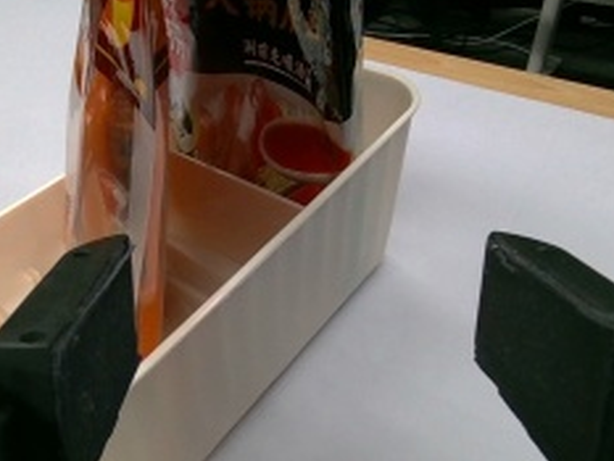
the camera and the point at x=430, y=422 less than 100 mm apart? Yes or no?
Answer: no
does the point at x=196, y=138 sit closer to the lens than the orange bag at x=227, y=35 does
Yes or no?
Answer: no
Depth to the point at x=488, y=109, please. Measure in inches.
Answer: roughly 15.9 in
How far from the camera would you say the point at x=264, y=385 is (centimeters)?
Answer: roughly 22.7 cm
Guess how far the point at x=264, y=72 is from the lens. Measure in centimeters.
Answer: roughly 23.1 cm
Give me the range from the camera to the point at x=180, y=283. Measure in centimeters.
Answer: roughly 28.2 cm
